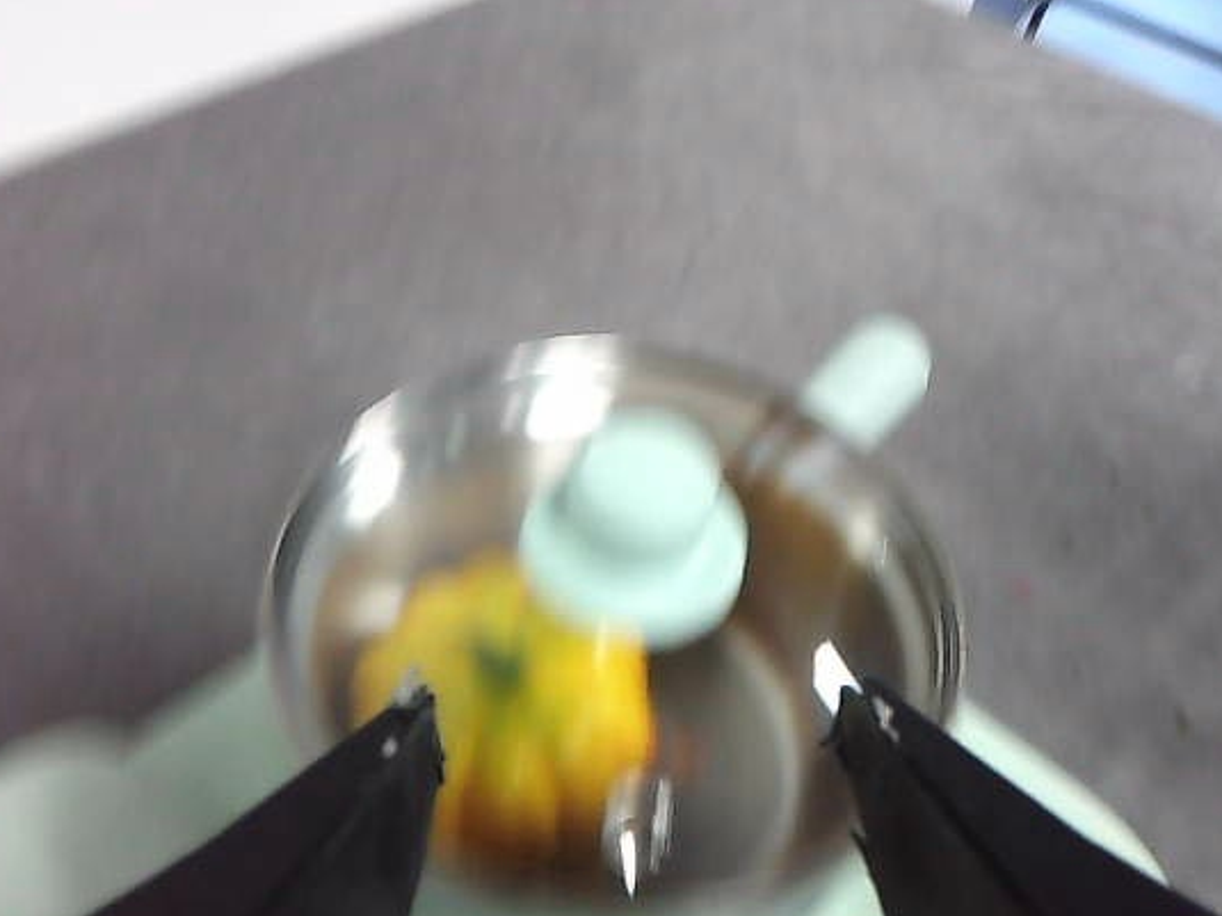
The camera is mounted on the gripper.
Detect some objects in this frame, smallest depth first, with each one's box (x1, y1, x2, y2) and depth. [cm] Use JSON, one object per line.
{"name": "light green lid", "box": [518, 409, 747, 649], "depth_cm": 20.2}
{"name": "yellow orange object", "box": [352, 551, 656, 866], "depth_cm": 24.8}

